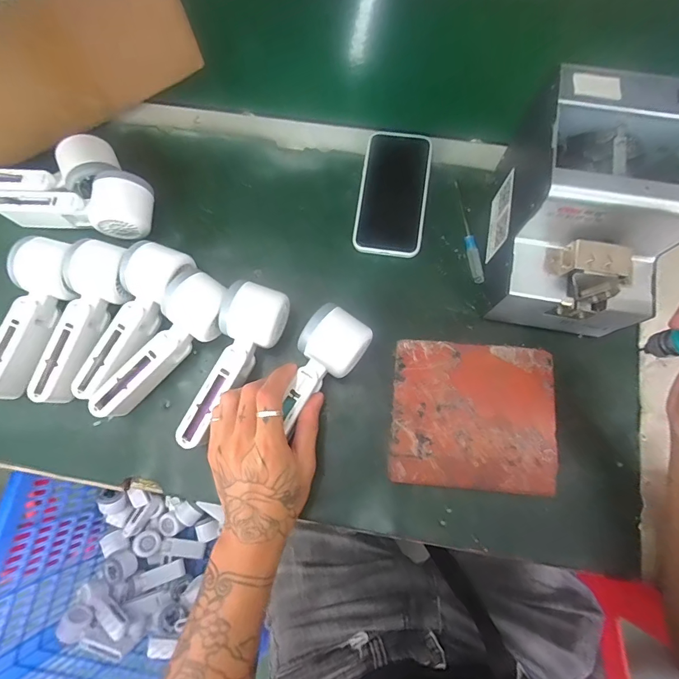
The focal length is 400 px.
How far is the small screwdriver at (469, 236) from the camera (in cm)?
44.2
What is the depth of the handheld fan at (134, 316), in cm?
40.0
